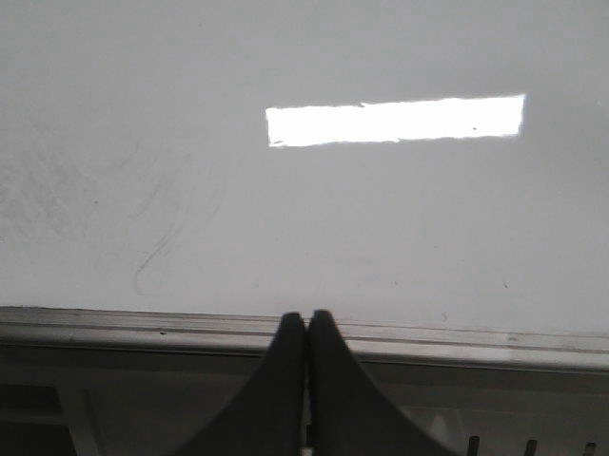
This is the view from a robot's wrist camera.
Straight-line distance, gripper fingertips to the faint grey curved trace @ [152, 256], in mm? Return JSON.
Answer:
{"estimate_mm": 200}
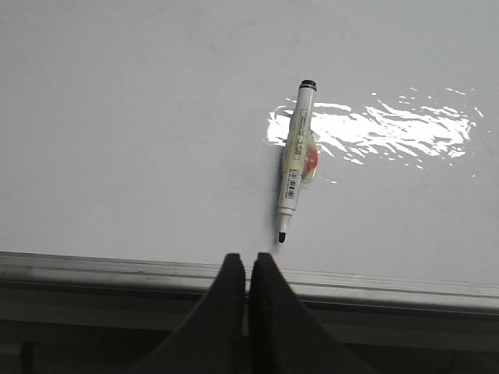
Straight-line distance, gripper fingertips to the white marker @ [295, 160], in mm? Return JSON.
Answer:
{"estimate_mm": 197}
